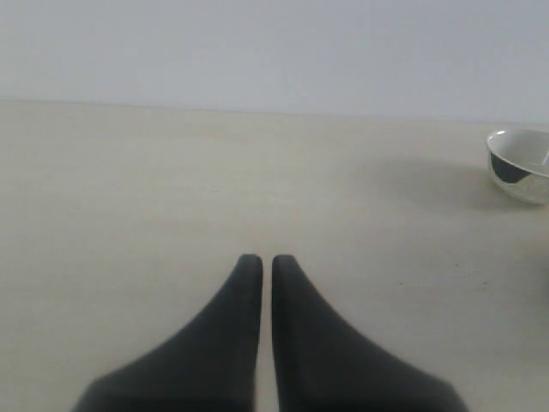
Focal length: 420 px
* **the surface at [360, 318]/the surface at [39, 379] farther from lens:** The surface at [360, 318]
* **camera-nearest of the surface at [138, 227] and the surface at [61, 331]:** The surface at [61, 331]
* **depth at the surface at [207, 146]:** 58.2 centimeters
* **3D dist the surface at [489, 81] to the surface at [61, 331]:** 64.8 centimeters
